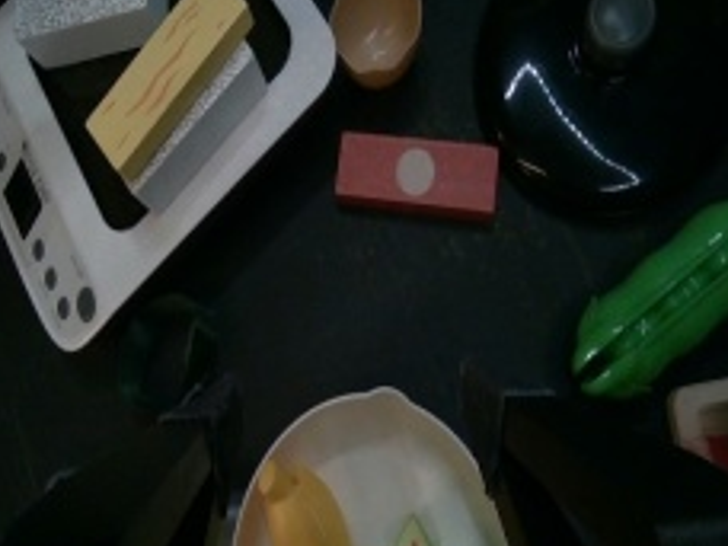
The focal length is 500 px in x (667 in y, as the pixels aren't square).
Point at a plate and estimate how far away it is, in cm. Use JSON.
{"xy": [445, 451], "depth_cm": 21.0}
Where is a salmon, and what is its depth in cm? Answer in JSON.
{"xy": [419, 170], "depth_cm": 23.8}
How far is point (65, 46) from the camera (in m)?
0.246
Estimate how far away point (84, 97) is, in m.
0.254
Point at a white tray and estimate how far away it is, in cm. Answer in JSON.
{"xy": [46, 164], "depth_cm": 25.5}
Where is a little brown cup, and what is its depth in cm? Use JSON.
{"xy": [384, 20], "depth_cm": 24.6}
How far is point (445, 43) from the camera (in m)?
0.254
